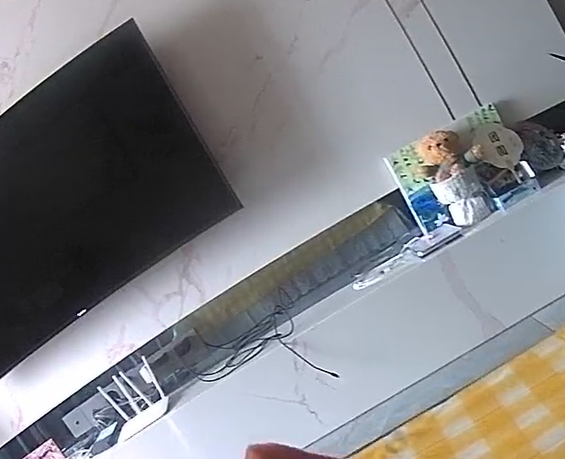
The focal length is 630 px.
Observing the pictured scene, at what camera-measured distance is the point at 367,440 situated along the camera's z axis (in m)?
1.64

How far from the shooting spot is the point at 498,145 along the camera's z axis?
6.260 feet

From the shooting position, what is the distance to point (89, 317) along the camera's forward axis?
208.0 centimetres

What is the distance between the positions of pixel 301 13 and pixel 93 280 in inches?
41.46

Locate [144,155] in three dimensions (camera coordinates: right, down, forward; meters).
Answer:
(-0.423, -0.235, 1.914)

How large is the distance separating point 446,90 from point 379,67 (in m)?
0.23

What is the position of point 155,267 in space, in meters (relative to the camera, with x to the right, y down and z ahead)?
(-0.416, 0.111, 2.060)

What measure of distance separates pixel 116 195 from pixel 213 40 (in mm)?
571

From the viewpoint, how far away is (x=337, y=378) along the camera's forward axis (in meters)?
1.80

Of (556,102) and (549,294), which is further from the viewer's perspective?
(556,102)

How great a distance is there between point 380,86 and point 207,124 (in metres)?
0.56

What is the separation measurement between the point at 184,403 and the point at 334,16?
4.202 ft

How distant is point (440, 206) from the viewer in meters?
1.99

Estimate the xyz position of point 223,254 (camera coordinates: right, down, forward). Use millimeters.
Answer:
(-191, 76, 2052)

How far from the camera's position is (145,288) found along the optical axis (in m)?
2.06

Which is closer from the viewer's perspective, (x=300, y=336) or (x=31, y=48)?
(x=300, y=336)

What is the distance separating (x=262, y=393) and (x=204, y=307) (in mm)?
393

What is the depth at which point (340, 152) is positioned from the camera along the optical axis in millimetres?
2012

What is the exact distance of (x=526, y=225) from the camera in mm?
1765

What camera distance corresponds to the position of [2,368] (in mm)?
1990
